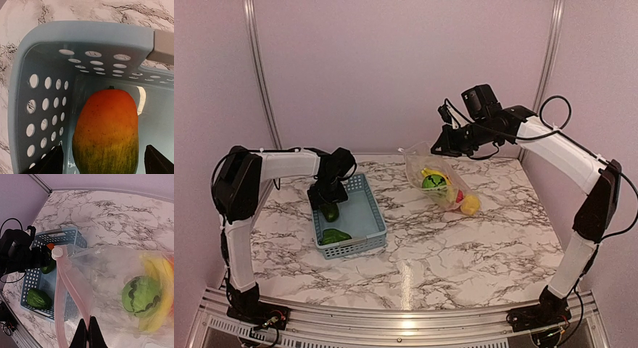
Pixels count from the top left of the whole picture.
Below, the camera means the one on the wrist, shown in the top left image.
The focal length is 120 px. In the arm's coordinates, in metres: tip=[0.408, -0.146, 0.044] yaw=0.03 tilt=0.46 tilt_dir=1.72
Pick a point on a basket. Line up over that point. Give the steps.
Basket: at (93, 33)
Where the gripper would land: (103, 152)
Gap right in the picture ≈ 0.000 m
Gap up in the picture ≈ 0.075 m
Picture right, in the arm's axes = (cos(yaw), sin(yaw)) = (cos(0.03), sin(0.03)) = (1.000, 0.030)
Picture up, in the arm's axes = (-sin(yaw), cos(yaw)) = (-0.030, 1.000)
Move = gap right * picture right + gap up * picture up = 0.000 * (1.000, 0.030) + 0.075 * (-0.030, 1.000) = (-0.002, 0.075) m
New position = tip + move = (0.408, -0.146) + (-0.002, 0.075) = (0.406, -0.071) m
Length of the move = sqrt((-0.002)^2 + 0.075^2) = 0.075 m
Lined up before the move (within 0.02 m)? 0.075 >= 0.02, so no
